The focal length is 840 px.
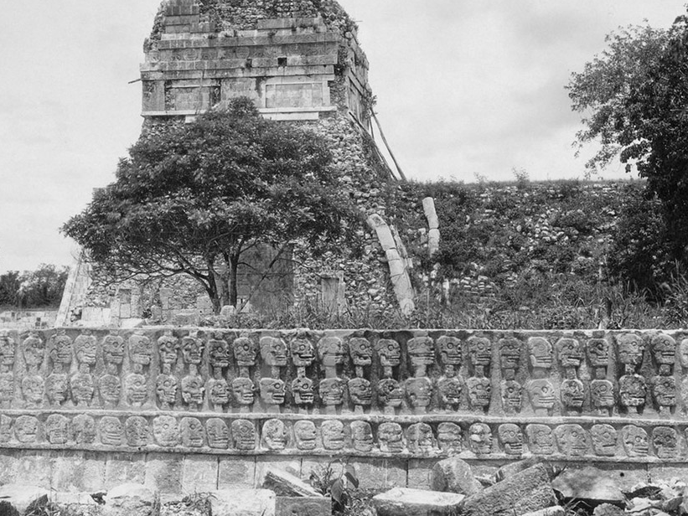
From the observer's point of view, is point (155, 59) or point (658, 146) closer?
point (658, 146)

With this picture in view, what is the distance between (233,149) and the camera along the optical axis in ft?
44.5

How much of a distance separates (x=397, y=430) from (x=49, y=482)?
2.97 metres

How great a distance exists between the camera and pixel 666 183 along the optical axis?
14888 mm

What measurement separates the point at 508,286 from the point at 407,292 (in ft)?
7.02

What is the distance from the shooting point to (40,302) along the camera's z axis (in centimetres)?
4753

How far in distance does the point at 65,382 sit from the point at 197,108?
14.5m

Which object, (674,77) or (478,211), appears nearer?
(674,77)

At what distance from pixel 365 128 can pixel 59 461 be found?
1721 centimetres

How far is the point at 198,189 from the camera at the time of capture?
44.7 ft

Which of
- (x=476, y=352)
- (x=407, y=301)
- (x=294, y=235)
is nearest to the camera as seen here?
(x=476, y=352)

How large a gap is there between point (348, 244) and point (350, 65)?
7.34 m

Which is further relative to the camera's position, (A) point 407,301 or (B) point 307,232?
(A) point 407,301

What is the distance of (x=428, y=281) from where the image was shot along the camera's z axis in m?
18.8

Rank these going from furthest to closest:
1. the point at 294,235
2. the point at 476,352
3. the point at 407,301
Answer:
the point at 407,301 > the point at 294,235 > the point at 476,352

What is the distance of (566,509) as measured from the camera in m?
5.33

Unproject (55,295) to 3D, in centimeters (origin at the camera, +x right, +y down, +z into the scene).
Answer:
(-1653, 213, 4804)

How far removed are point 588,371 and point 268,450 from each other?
8.60 ft

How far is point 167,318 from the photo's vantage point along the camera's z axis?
612 inches

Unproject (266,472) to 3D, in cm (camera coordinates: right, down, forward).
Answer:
(-53, 148, 579)

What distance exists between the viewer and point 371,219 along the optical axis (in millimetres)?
19267

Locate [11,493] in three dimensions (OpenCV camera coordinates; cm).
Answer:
(-216, 153, 544)

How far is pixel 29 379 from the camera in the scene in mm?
7297
